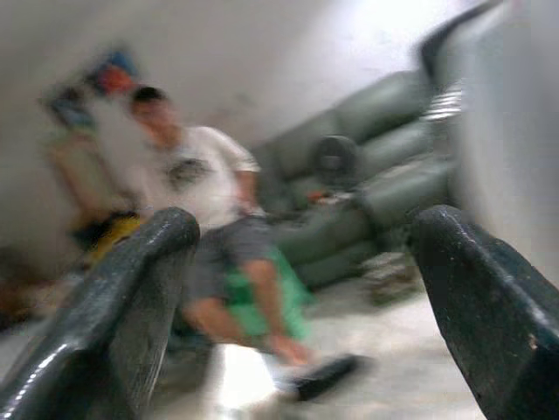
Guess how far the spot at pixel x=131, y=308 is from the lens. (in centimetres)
About 6.2 cm.
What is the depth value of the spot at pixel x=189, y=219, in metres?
About 0.100 m.
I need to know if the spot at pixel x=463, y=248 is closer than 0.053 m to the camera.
No.
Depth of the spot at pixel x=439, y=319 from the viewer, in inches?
About 3.5 in.
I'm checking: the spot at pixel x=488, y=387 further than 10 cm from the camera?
No.
